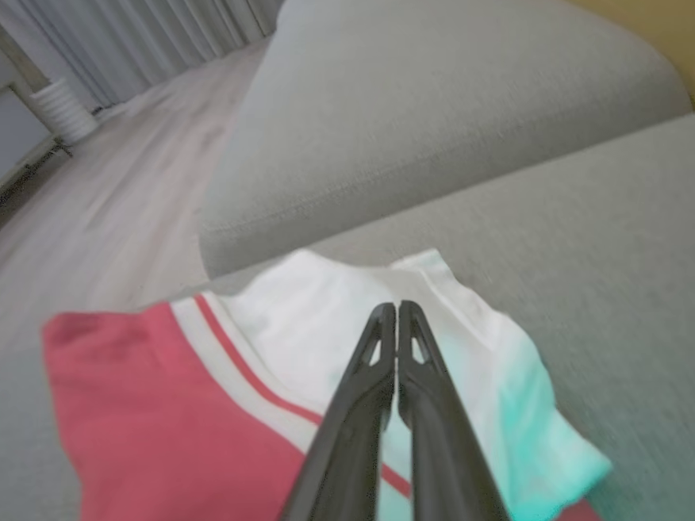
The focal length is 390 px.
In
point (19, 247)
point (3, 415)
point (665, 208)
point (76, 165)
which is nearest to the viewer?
point (665, 208)

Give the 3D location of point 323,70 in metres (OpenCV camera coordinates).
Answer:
(-0.033, -0.272, 0.584)

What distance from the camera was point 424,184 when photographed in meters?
0.393

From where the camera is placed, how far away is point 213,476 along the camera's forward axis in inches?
3.97

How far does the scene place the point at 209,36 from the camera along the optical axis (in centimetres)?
312.4

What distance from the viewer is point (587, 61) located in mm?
378

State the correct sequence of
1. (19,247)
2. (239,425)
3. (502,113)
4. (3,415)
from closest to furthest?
1. (239,425)
2. (3,415)
3. (502,113)
4. (19,247)

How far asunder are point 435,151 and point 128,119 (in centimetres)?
298.8

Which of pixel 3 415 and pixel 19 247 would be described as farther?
pixel 19 247

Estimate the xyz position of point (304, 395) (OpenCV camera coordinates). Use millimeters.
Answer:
(-14, 43, 126)

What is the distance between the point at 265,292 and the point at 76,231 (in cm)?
179.6

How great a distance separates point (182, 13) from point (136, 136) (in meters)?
1.285

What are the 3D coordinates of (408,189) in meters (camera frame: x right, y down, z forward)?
(0.062, -0.072, 0.397)

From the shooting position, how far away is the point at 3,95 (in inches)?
90.69

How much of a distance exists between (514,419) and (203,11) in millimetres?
3631

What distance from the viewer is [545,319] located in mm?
157

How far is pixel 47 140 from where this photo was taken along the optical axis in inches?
98.03

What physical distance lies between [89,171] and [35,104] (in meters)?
0.690

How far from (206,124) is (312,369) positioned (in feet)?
6.925

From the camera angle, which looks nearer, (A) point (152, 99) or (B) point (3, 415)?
(B) point (3, 415)

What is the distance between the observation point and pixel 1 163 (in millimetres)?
2166

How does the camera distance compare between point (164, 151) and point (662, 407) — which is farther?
point (164, 151)

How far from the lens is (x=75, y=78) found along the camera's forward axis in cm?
331.1
